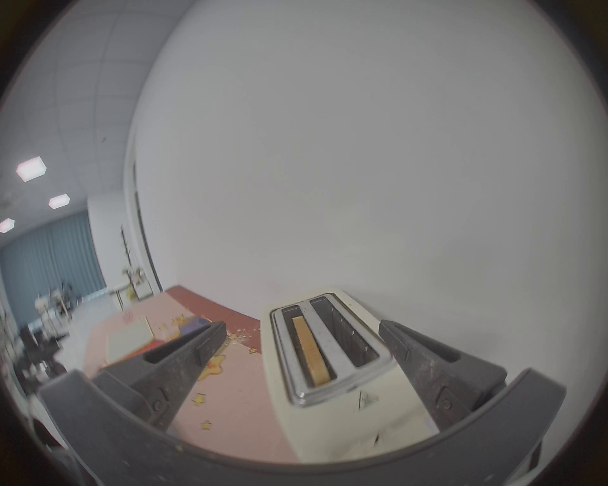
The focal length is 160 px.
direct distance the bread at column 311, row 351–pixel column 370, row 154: 0.249m
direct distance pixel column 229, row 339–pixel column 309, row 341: 0.332m
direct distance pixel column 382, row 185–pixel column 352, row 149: 0.066m
